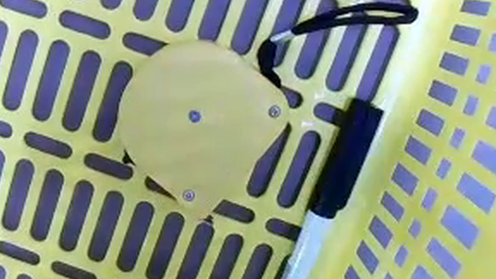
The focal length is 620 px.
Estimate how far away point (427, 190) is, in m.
0.211
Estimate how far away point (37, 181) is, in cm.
26.8
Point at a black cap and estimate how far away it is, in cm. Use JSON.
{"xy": [348, 157], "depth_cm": 24.4}
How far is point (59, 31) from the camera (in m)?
0.245
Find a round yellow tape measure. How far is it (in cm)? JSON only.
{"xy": [198, 131], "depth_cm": 23.3}
